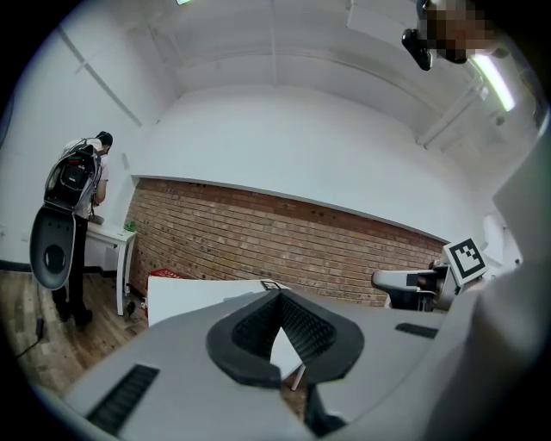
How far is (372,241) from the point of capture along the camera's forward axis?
3.359 ft

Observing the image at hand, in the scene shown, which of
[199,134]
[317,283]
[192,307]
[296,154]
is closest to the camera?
[192,307]

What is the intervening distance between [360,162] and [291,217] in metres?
0.838

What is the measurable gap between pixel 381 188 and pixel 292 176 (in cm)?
83.7

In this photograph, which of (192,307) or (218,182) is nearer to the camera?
(192,307)

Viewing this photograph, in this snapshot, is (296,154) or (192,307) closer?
(192,307)

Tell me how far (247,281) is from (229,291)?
0.240 m

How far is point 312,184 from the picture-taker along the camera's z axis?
0.999 metres

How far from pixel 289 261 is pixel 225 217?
66.4 cm

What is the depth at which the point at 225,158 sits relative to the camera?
1076mm

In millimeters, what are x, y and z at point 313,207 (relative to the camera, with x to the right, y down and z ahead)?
(322, -125, 1104)

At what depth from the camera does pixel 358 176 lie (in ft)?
3.302

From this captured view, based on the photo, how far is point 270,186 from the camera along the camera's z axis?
3.299ft

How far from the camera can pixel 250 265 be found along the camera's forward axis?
1.014 metres

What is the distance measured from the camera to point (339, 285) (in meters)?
0.958

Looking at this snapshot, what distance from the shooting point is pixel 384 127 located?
1.120 metres

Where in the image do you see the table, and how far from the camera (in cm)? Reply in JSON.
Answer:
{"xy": [194, 295], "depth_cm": 43.4}

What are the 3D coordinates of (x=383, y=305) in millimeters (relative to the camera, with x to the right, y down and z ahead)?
(1005, 791, 891)
